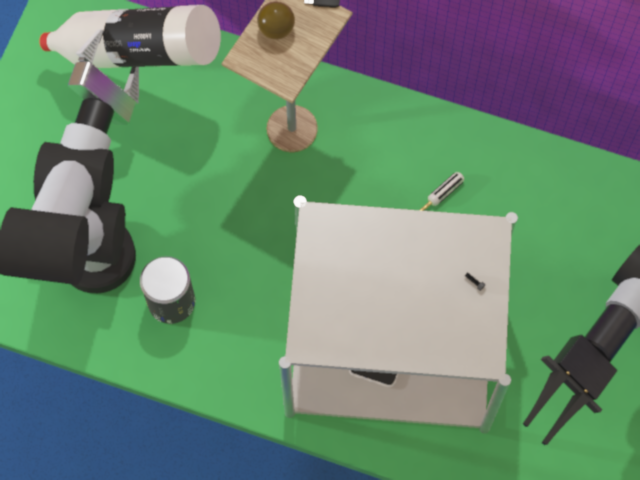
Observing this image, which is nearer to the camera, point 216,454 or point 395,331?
point 395,331

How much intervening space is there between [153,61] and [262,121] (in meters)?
0.25

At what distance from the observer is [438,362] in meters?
2.01

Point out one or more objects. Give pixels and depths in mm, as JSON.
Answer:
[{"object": "bottle", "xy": [141, 36], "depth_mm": 2245}, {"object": "can", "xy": [167, 289], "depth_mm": 2227}]

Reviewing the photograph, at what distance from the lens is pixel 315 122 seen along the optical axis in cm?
243.3

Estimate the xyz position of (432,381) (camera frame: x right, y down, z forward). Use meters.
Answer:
(0.169, 0.213, 2.278)

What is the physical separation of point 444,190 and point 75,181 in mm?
593

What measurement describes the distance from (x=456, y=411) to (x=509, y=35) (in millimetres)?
675

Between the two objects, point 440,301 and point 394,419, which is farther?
point 394,419

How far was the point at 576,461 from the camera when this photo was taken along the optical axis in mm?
2247

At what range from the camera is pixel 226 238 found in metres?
2.37

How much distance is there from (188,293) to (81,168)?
244mm

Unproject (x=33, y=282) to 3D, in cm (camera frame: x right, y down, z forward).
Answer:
(-44.5, 6.6, 234.9)

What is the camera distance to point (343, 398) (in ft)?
7.45

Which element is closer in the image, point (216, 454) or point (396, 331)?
point (396, 331)

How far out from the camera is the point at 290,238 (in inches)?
93.39

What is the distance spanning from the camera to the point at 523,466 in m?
2.24

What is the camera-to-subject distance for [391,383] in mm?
2269
